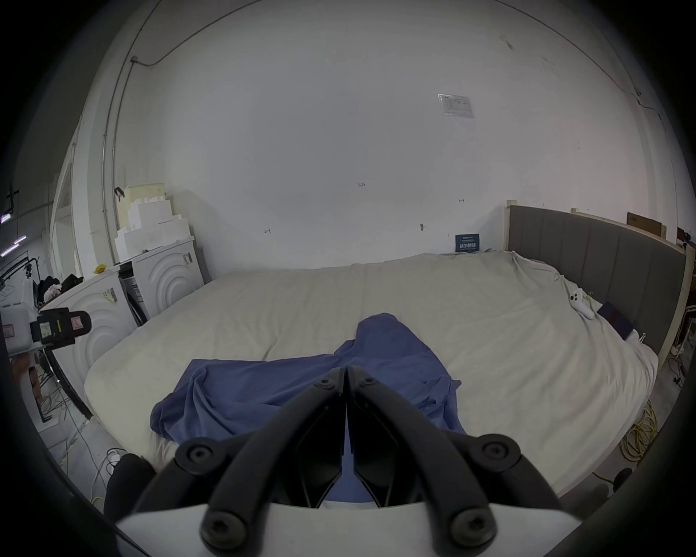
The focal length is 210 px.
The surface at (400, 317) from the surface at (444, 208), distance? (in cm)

around 86.8 cm

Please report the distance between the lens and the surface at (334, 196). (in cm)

around 116.8 cm

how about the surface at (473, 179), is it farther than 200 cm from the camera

no

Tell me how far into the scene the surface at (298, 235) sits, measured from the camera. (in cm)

around 127.1 cm

